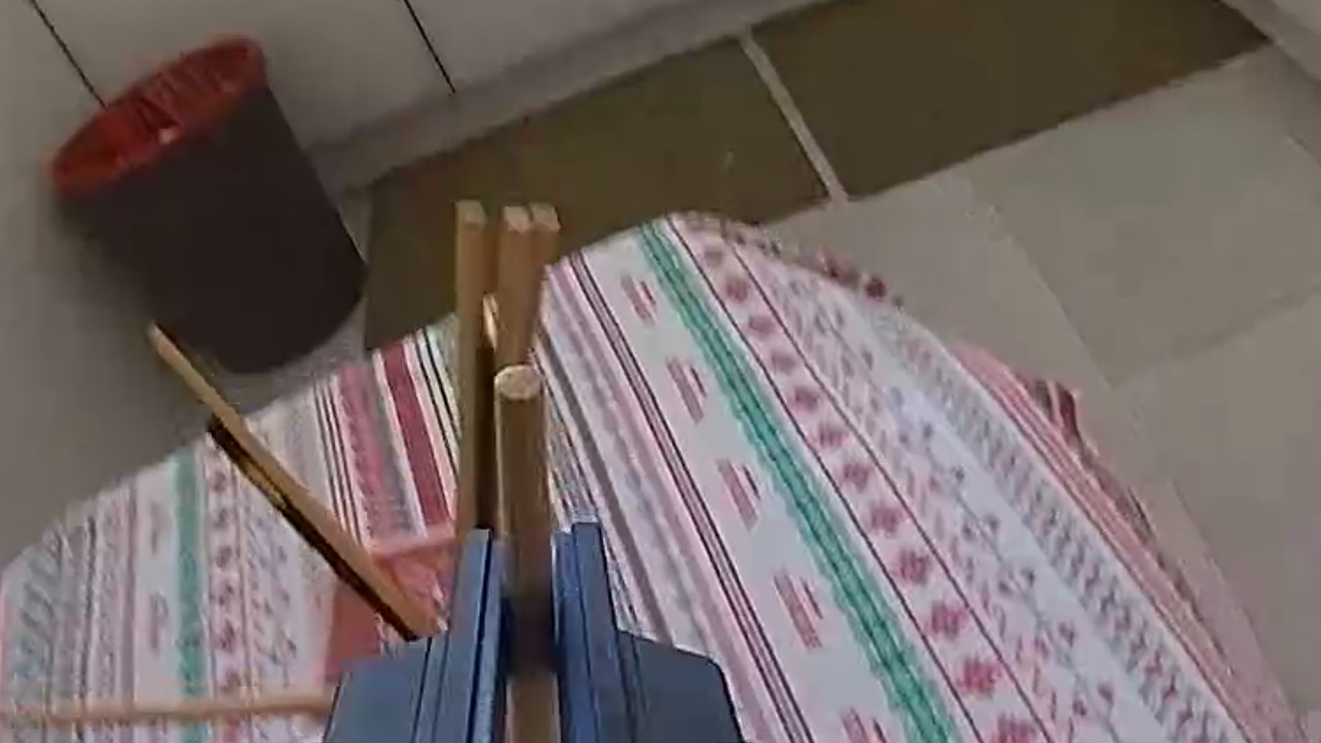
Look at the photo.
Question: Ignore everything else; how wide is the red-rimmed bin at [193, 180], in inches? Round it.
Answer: 9in

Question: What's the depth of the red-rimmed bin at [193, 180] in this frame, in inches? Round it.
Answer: 40in

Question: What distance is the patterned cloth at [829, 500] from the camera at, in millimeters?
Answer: 445mm

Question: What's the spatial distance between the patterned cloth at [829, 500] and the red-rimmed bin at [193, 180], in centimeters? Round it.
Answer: 76cm

